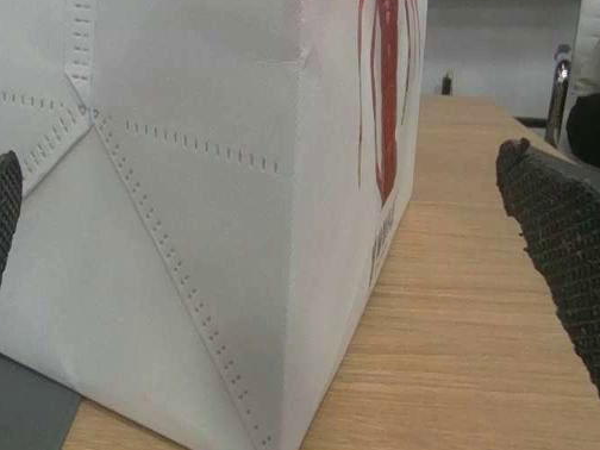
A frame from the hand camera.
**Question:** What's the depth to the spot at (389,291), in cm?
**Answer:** 30.8 centimetres

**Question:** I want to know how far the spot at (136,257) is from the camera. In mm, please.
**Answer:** 208 millimetres

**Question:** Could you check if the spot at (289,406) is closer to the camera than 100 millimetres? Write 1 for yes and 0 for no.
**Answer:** 0

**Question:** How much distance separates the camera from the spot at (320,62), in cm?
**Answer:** 18.6 centimetres

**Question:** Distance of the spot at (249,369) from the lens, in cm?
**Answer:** 19.8 centimetres

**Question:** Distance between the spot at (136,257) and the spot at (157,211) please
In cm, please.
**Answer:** 1.8 centimetres

